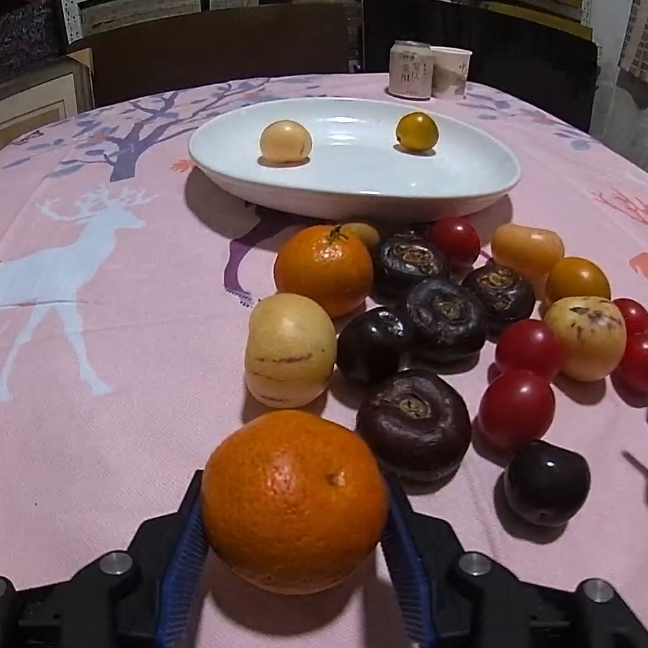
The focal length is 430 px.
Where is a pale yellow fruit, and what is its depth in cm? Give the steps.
Location: (290, 346)
Endpoints: (245, 350), (336, 350)
Apparent size = 336 - 245 = 91 px
Real size ≈ 3.2 cm
Distance from the camera = focal length · real size / apparent size = 430 · 3.2 / 91 = 15.1 cm
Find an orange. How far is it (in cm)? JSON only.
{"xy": [294, 488], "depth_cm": 9.0}
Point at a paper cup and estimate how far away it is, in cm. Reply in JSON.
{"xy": [449, 60], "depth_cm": 48.3}
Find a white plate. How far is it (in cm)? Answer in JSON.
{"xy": [356, 171], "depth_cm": 30.7}
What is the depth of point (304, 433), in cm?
10.1
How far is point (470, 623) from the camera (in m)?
0.063
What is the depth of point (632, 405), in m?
0.162
